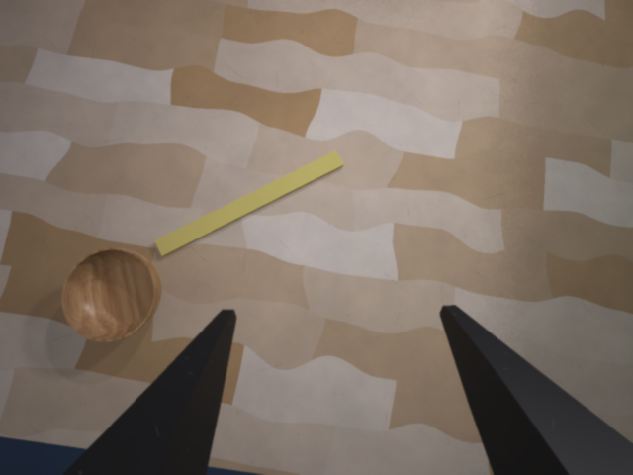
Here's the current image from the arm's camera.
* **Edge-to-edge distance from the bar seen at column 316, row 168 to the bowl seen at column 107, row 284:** 14 mm
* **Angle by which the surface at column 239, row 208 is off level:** 0 deg
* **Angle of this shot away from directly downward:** 6 deg
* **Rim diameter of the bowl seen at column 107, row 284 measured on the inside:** 90 mm
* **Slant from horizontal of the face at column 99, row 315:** 45 deg
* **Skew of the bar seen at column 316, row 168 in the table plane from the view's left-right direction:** 28 deg
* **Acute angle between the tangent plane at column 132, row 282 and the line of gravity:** 90 deg
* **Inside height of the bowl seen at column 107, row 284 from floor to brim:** 27 mm
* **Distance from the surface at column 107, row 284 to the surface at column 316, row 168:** 274 mm
